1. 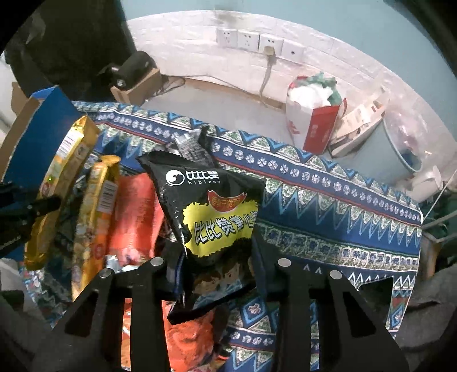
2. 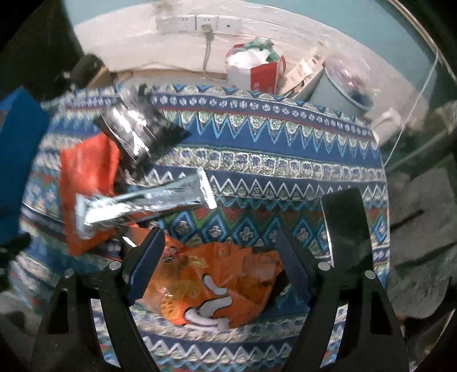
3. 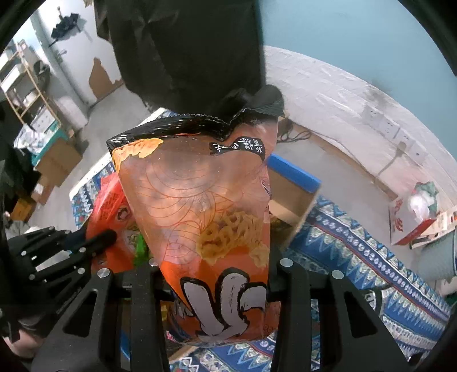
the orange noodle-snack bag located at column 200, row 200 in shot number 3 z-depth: 6.6 cm
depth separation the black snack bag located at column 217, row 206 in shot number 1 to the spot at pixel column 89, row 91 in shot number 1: 48.7 cm
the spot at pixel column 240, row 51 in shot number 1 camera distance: 54.2 cm
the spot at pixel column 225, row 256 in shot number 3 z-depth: 6.5 cm
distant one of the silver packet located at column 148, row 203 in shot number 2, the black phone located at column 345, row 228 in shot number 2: the black phone
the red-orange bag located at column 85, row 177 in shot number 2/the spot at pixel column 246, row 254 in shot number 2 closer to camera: the spot at pixel column 246, row 254 in shot number 2
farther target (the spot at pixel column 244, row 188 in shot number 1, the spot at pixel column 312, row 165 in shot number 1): the spot at pixel column 312, row 165 in shot number 1
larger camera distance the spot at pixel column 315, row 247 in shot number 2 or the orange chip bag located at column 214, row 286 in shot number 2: the spot at pixel column 315, row 247 in shot number 2
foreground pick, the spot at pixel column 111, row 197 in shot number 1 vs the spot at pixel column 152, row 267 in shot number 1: the spot at pixel column 152, row 267 in shot number 1
